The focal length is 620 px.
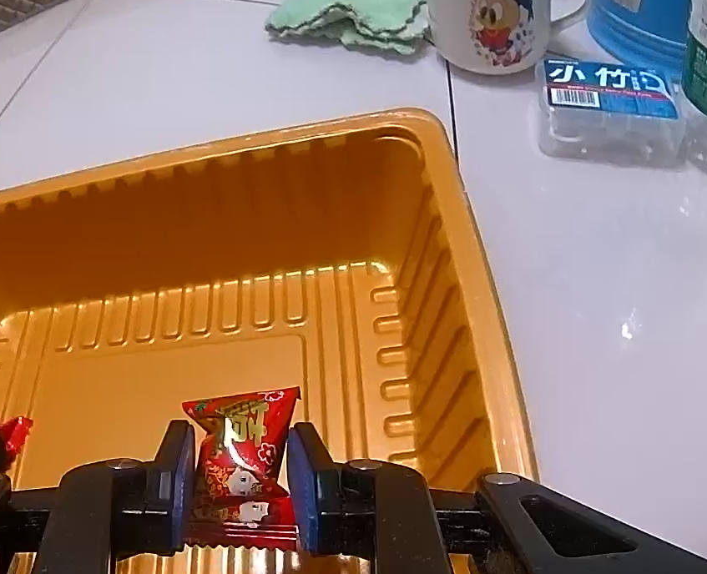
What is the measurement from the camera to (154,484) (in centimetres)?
9.5

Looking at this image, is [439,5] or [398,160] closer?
[398,160]

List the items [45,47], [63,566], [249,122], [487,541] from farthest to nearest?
[45,47] → [249,122] → [487,541] → [63,566]

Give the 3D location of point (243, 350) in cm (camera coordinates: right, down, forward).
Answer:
(-5.0, 2.9, 27.9)

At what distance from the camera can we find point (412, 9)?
413 mm

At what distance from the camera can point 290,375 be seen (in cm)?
26.8

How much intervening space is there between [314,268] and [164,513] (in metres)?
0.219

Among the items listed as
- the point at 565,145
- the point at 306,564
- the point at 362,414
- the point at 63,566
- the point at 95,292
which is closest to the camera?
the point at 63,566

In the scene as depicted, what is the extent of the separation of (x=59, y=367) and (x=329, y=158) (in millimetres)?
167

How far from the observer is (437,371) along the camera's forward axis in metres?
0.225

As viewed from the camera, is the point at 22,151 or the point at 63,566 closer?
the point at 63,566

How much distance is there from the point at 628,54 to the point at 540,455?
0.952ft

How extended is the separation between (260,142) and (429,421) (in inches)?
5.40

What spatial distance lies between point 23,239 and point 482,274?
22.1 centimetres

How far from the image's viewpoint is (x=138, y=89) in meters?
0.439

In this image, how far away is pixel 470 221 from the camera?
0.223 meters

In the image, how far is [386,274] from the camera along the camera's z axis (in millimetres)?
294

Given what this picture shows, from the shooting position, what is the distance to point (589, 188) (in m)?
0.321

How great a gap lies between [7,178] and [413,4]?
1.053ft

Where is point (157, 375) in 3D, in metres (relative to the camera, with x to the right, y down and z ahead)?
(-0.089, 0.041, 0.275)

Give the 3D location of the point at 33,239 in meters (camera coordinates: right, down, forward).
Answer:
(-0.158, -0.024, 0.281)

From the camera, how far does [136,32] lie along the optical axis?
0.508 meters

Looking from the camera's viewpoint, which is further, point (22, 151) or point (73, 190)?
point (22, 151)
